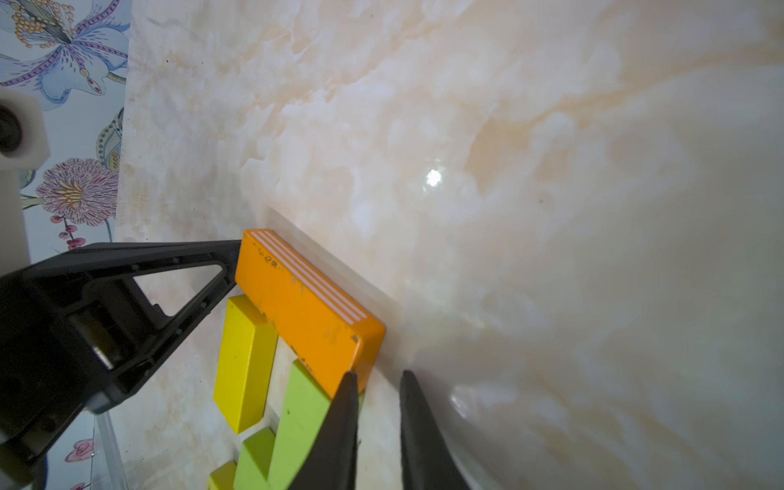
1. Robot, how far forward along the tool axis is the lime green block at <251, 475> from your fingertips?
7 mm
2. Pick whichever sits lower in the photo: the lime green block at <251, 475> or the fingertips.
the lime green block at <251, 475>
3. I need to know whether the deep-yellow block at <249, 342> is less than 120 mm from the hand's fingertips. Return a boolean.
true
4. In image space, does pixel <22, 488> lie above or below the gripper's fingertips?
below
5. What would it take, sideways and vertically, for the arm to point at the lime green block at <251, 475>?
64 mm left, 67 mm down
